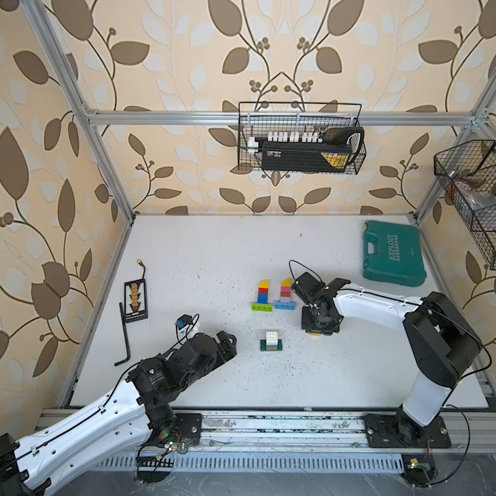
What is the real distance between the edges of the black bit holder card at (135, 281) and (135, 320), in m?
0.13
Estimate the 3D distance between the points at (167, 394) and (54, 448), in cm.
17.6
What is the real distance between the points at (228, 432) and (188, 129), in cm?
88.0
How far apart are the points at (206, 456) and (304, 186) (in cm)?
89.2
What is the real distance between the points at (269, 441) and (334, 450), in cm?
15.6
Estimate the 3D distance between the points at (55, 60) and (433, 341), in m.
1.07
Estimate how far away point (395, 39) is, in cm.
78.6
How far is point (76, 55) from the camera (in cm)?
81.9
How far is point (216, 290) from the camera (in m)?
1.01
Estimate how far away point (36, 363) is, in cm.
76.2
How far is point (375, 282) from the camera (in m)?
1.02
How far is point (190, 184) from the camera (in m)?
1.14
